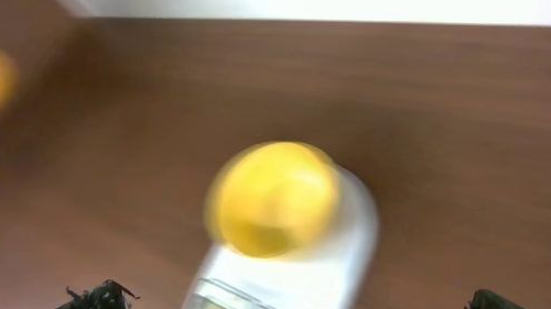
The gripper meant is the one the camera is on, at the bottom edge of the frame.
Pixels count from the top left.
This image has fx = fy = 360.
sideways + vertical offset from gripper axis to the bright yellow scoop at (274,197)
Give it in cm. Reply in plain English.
Go 2.8 cm to the left and 10.6 cm down.
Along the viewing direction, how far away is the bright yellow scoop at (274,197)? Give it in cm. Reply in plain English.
Estimated at 37.3 cm.
